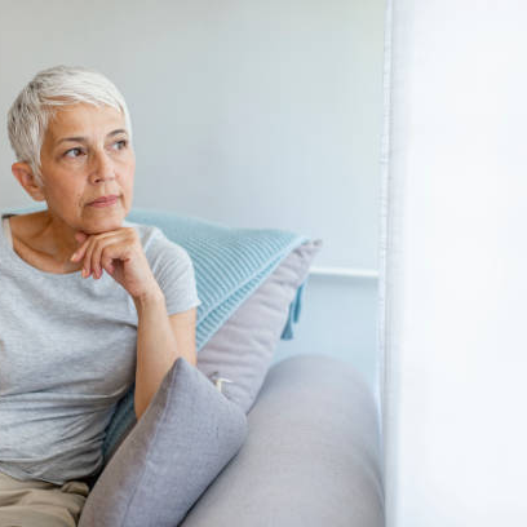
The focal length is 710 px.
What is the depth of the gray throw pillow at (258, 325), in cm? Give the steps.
Edges: (321, 241), (242, 410)
Real size ≈ 37.5 cm
Apparent size = sqrt((321 - 242)^2 + (410 - 241)^2) = 187 px
Depth = focal length * real size / apparent size = 710 * 37.5 / 187 = 142.4 cm
